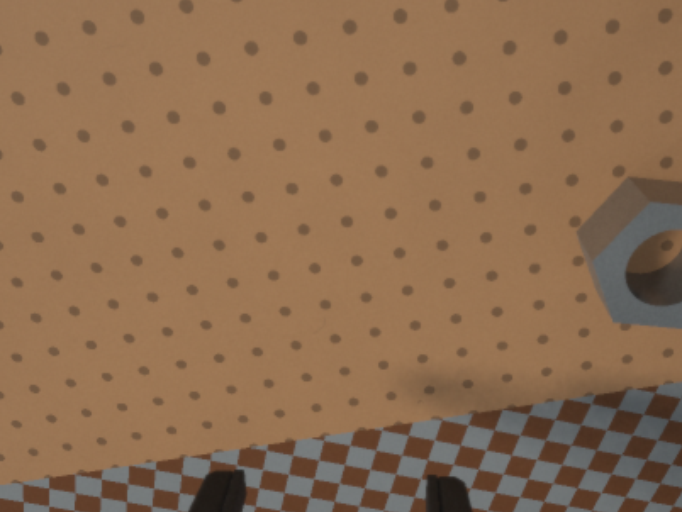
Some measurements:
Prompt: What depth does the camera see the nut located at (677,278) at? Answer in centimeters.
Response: 16.4 cm

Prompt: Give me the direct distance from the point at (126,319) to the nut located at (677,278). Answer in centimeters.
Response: 14.7 cm

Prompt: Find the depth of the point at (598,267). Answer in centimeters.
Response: 15.4 cm

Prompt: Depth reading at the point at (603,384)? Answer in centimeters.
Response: 19.0 cm

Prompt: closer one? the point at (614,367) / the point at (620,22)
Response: the point at (620,22)

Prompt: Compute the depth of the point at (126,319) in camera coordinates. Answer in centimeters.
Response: 19.1 cm

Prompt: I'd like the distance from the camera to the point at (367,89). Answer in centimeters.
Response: 15.8 cm

